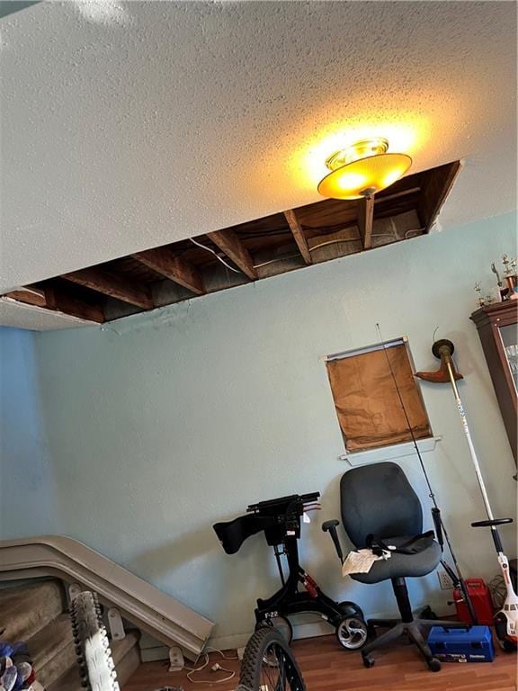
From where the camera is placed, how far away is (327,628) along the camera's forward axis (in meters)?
3.38

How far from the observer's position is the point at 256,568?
11.5ft

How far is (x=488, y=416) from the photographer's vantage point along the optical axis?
3293 millimetres

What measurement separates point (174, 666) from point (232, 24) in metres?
3.65

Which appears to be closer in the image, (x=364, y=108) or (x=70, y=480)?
(x=364, y=108)

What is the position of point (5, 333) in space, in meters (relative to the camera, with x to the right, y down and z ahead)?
(-2.02, -0.10, 4.04)

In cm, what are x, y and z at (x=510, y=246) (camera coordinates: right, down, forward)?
(167, -66, 337)

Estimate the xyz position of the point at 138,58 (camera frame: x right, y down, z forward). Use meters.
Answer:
(-0.31, -0.73, 1.29)

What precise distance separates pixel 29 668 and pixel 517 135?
3.04 m

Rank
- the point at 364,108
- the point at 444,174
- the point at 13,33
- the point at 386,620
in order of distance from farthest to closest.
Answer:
the point at 386,620, the point at 444,174, the point at 364,108, the point at 13,33

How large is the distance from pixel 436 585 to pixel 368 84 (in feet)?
9.85

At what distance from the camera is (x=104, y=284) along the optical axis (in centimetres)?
318

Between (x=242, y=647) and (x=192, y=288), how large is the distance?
2.47m

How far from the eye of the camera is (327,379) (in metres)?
3.56

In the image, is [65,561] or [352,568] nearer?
[352,568]

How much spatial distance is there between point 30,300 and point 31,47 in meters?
2.13

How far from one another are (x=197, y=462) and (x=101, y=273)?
4.92 ft

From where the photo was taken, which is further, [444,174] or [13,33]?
[444,174]

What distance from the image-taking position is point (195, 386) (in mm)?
3730

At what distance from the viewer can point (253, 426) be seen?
3617 millimetres

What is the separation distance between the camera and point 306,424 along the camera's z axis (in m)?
3.55

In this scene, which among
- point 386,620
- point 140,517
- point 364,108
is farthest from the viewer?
point 140,517

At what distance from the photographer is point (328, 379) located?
3.56m
